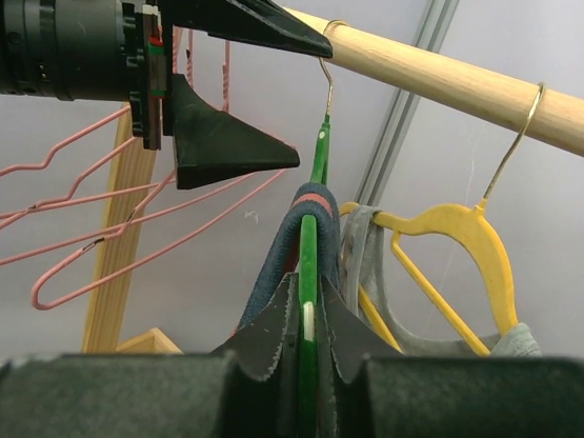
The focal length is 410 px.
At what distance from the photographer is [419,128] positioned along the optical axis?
0.623 meters

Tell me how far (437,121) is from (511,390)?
60.8 centimetres

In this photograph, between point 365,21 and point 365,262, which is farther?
point 365,21

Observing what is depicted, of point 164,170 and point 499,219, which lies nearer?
point 499,219

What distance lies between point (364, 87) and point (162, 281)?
45.0 centimetres

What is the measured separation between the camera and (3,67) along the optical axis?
0.685 ft

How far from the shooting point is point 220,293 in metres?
0.732

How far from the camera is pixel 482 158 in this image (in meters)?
0.503

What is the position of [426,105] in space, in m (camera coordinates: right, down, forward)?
(0.202, -0.170, 0.612)

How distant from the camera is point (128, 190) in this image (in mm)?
479

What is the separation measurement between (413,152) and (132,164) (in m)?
0.402

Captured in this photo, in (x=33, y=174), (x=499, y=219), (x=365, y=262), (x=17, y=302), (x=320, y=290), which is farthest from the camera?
(x=17, y=302)

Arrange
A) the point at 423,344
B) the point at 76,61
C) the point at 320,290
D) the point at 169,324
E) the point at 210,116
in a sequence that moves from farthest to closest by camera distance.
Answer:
the point at 169,324, the point at 423,344, the point at 210,116, the point at 76,61, the point at 320,290

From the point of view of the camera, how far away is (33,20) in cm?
20.4

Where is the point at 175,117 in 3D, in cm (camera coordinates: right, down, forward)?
(-7.6, -6.6, 27.4)

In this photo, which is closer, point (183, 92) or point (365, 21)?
point (183, 92)

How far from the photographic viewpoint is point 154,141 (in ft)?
0.787

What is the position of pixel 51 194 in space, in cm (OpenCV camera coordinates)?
(-33.0, -3.4, 57.8)

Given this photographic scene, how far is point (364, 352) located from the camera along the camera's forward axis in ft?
0.258

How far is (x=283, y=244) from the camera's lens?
0.521 ft

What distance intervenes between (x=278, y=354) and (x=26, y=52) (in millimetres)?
211

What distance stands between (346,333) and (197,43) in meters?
0.522

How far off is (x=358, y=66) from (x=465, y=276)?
337 millimetres
